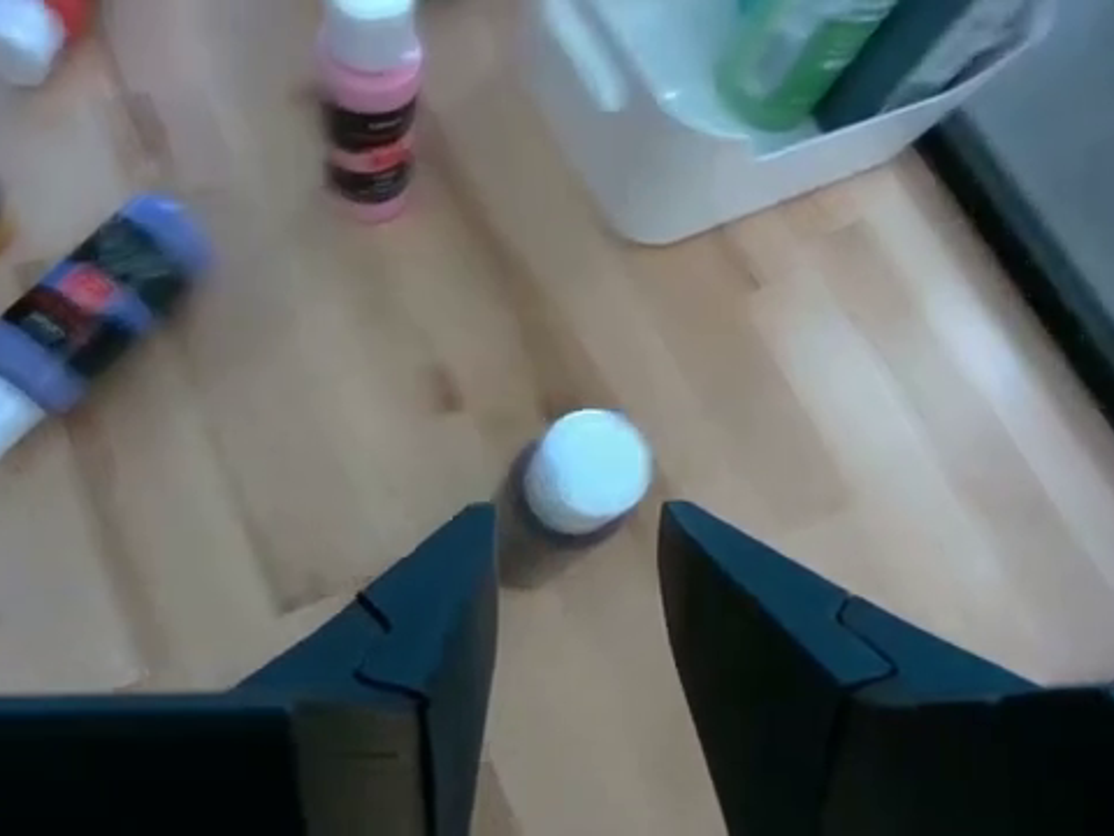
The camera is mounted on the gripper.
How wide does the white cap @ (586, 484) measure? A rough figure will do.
3 cm.

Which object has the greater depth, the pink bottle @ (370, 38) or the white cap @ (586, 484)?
The pink bottle.

